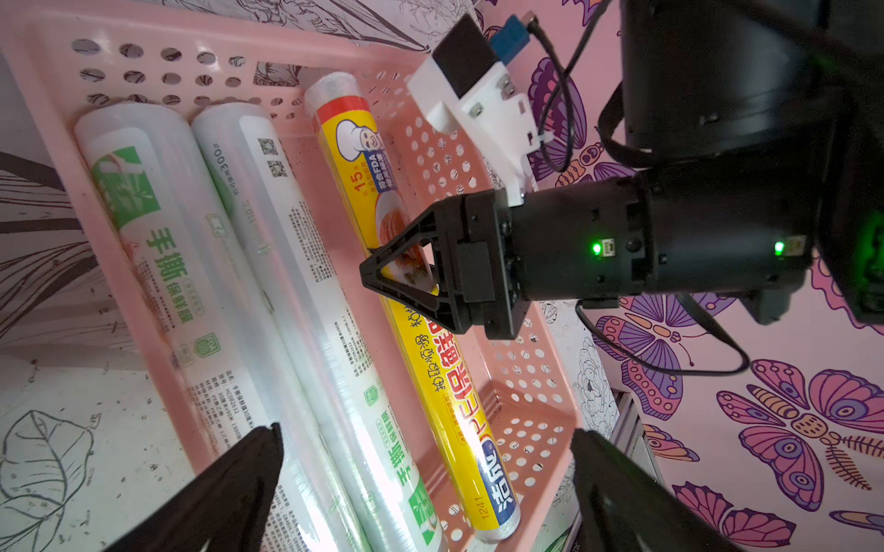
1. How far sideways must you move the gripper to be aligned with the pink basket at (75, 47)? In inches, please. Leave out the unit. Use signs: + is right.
-5.6
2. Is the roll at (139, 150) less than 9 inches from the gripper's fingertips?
Yes
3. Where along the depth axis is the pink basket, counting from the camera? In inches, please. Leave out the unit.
4.9
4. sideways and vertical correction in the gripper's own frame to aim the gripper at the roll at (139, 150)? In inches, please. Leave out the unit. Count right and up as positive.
(-5.5, 2.7)
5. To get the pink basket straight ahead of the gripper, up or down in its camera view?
up
